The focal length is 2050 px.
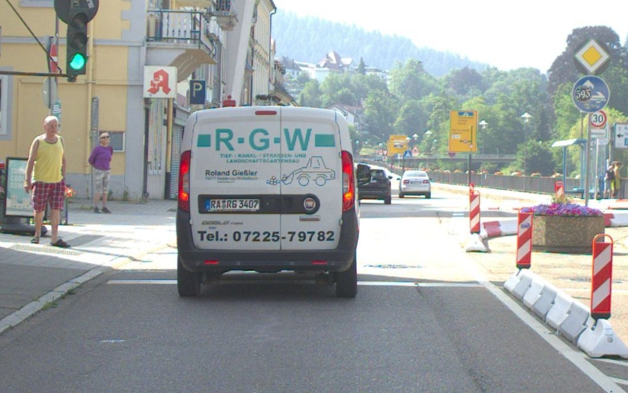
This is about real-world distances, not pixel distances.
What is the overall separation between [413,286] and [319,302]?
2.32 metres

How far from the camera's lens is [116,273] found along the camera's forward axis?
75.7 feet

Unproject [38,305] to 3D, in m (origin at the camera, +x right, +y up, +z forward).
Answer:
(-2.44, -0.96, 18.18)

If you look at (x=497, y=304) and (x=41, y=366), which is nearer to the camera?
(x=41, y=366)

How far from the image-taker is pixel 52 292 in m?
19.6

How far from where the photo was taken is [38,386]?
12.7 m

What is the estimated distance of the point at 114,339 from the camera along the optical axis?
51.8 ft

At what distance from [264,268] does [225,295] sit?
0.93 meters

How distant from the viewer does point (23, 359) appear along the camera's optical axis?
47.3 ft

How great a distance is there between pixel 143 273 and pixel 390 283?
3065 mm

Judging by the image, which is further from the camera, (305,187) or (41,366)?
(305,187)

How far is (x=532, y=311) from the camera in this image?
61.1 feet

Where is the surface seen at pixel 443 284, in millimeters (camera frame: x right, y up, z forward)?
(1377, -926, 21741)

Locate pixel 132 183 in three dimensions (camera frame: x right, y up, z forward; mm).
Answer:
(-4654, 336, 52410)

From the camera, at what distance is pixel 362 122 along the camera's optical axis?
19206 mm

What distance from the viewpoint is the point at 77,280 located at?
21.3 metres

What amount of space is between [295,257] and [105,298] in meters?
1.90

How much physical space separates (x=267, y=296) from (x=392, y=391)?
7086 mm

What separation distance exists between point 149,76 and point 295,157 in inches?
1322

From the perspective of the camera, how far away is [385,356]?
1450 cm
